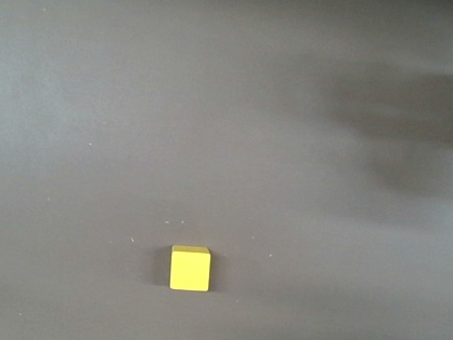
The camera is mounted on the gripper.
the yellow block at column 190, row 273 how wide
Give it in centimetres. Digits only.

5.0

